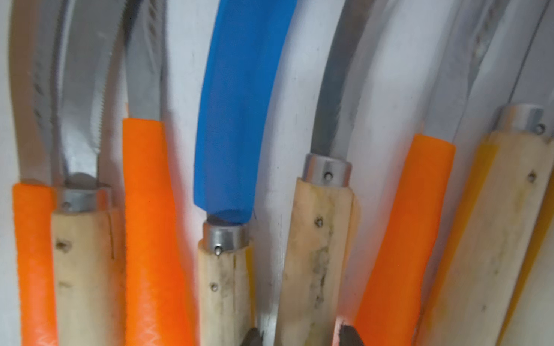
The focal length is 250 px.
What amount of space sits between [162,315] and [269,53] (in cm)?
9.4

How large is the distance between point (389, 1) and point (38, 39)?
0.114m

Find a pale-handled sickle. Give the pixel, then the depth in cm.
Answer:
(317,258), 7.7 cm

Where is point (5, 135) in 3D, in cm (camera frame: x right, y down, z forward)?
(-10.7, -1.3, 9.9)

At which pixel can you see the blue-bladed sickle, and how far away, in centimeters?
(243,79), 8.5 centimeters

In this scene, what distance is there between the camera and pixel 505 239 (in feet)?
0.258

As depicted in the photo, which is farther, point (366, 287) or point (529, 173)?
point (366, 287)

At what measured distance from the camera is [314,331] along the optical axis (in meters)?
0.079

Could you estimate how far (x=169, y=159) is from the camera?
0.095m

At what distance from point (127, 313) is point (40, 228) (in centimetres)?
4.3

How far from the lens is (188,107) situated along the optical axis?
9.3cm

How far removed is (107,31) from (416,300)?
137mm

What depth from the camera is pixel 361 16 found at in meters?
0.079

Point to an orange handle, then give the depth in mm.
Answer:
(403, 254), 89 mm

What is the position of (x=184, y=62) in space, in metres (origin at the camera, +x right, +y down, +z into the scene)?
(-0.032, -0.036, 0.091)

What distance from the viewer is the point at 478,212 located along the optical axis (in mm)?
83

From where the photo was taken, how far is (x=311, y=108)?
93 millimetres

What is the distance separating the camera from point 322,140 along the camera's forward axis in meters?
0.082
